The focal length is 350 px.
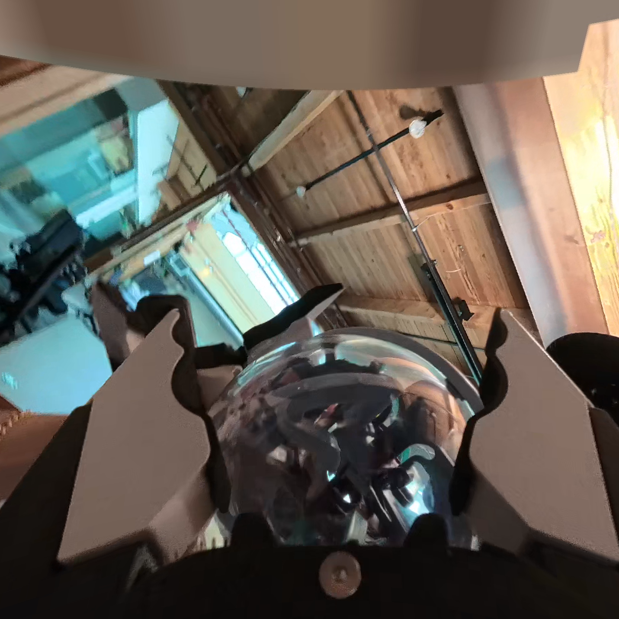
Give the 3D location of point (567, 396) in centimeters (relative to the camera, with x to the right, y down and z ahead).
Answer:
(6.3, 2.1, 7.9)

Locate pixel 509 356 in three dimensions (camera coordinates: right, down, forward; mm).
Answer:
(57, 13, 93)

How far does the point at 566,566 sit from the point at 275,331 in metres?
0.249

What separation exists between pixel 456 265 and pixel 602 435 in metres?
3.692

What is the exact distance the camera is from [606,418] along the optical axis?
72 mm

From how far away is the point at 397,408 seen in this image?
0.144 m

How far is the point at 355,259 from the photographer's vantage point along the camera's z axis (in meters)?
5.009

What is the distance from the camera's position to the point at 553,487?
5.9cm

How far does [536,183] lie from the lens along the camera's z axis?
5.848ft

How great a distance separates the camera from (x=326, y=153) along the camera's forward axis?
402.8 cm

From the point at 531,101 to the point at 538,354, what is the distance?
2.023 metres

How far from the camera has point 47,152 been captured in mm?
4968

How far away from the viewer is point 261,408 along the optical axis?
0.517ft

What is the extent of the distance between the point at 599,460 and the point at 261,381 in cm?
13.3

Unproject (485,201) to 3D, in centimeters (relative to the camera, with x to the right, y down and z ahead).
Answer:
(125.2, -75.6, 243.1)

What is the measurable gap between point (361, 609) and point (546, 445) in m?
0.050

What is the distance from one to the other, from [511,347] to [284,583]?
85mm

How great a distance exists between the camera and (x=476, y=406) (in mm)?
151
